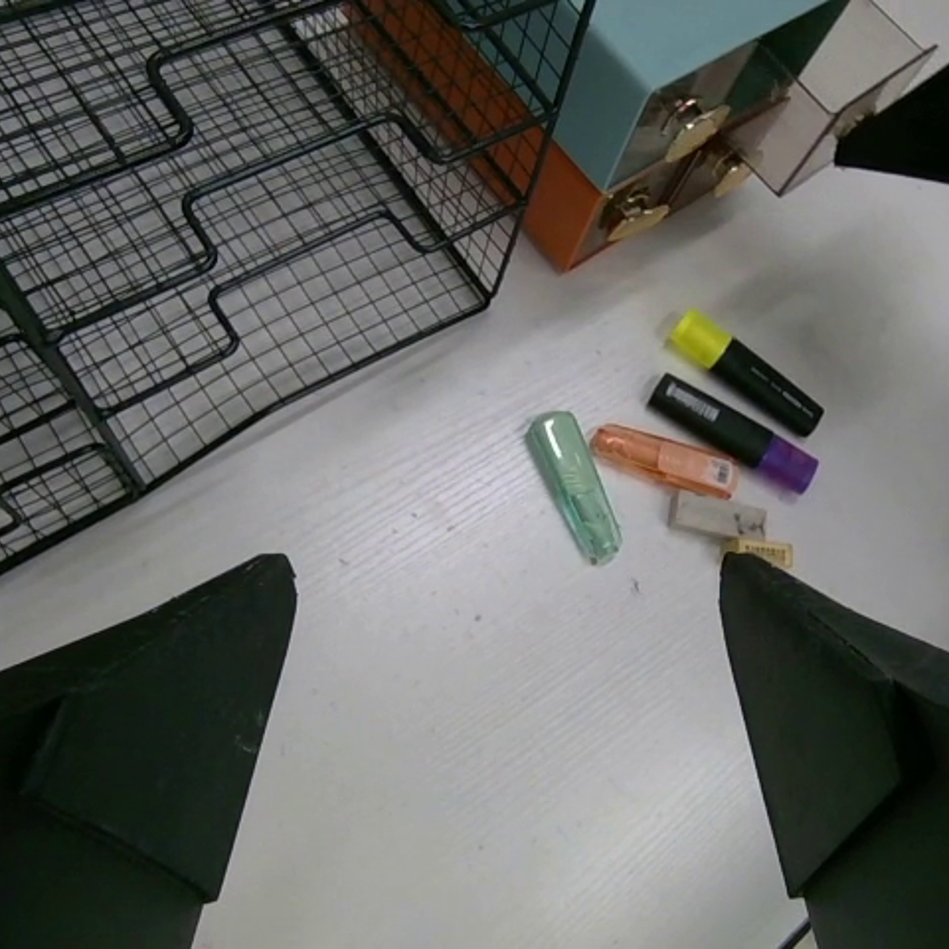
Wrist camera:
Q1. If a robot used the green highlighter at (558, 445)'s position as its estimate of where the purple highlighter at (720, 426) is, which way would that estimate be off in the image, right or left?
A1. left

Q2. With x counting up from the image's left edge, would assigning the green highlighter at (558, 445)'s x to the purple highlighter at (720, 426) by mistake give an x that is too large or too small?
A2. too small

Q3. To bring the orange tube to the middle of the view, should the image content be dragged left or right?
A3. left

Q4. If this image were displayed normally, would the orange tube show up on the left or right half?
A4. right

